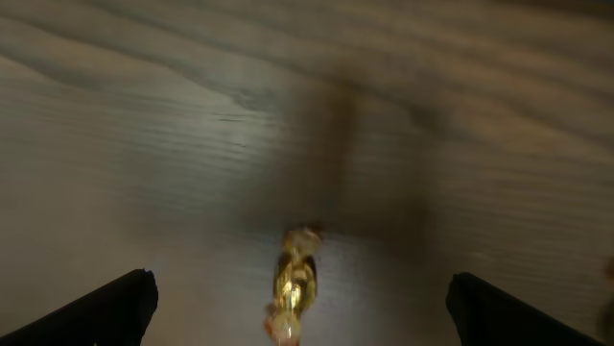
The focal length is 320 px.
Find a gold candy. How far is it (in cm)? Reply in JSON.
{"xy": [295, 280], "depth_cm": 14.5}
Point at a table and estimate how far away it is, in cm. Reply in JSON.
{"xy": [145, 115], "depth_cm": 14.5}
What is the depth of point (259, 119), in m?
0.14
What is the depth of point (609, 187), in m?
0.15
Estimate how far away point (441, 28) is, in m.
0.14
